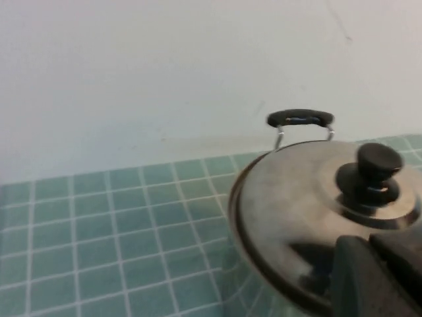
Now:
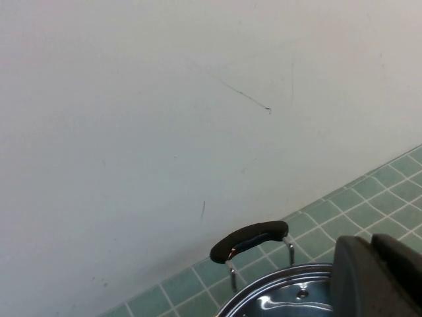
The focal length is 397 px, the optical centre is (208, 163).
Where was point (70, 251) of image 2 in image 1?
[146, 96]
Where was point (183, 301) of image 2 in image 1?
[218, 175]
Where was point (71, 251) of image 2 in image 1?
[147, 97]
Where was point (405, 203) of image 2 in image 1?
out of view
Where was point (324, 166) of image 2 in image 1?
[369, 105]
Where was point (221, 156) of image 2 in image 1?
[289, 59]
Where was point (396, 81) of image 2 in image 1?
out of view
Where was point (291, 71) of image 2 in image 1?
out of view
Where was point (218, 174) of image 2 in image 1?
[281, 75]
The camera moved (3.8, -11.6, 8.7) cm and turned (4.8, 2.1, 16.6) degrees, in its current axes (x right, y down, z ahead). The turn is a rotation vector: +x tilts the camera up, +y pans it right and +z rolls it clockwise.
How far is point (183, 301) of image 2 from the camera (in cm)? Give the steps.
Match in image 1: (218, 175)
Lens distortion: small
With the camera's turn undone = (218, 175) rotated by (-4.8, -2.1, -16.6) degrees = (211, 207)
Parallax in y = 207 − 301 = -94 px
Pixels from centre = 207 − 163 = 44 px
Depth = (focal length × move down − pixels from centre × move ahead) / parallax = (397 × (-11.6) − 44 × 8.7) / (-94) = (-4605.2 − 382.8) / (-94) = -4988 / (-94) = 53.1 cm
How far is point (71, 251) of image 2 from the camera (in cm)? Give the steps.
Match in image 1: (147, 97)
Lens distortion: small
With the camera's turn undone = (147, 97) rotated by (-4.8, -2.1, -16.6) degrees = (121, 152)
Parallax in y = 152 − 251 = -99 px
Pixels from centre = 152 − 163 = -11 px
Depth = (focal length × move down − pixels from centre × move ahead) / parallax = (397 × (-11.6) − (-11) × 8.7) / (-99) = (-4605.2 − (-95.7)) / (-99) = -4509.5 / (-99) = 45.6 cm
